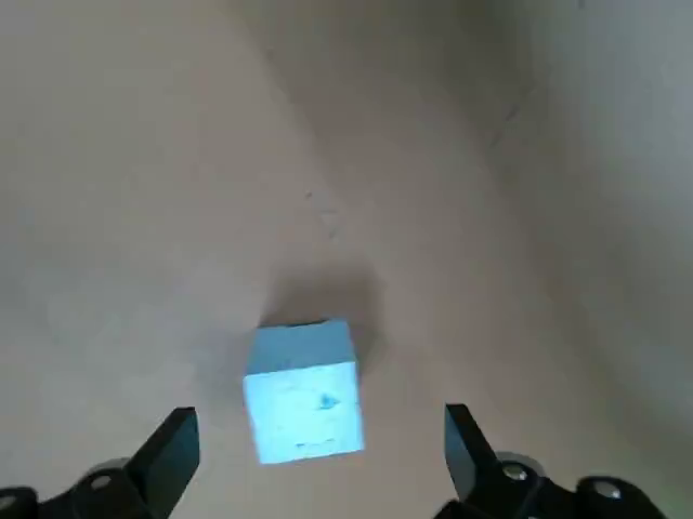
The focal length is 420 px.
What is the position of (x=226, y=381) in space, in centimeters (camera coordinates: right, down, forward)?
(-8.3, 8.2, 28.6)

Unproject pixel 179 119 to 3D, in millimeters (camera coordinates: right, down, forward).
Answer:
(-97, -81, 239)

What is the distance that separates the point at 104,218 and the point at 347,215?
0.146 m

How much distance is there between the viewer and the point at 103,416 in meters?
0.287

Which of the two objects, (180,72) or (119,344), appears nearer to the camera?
(180,72)

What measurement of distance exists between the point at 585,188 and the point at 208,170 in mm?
237

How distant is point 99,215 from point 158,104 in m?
0.076

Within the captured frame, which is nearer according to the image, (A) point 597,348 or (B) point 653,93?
(B) point 653,93

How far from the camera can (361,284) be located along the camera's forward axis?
0.902ft

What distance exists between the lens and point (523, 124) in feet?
0.836

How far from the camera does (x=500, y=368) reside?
0.300 meters

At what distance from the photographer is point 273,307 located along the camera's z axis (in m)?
0.275

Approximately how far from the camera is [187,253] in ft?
0.854

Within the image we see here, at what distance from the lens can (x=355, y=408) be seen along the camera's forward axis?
0.782 ft

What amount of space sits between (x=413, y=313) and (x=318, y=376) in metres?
0.084

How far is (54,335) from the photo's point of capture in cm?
26.8

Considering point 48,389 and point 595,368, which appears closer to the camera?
point 48,389
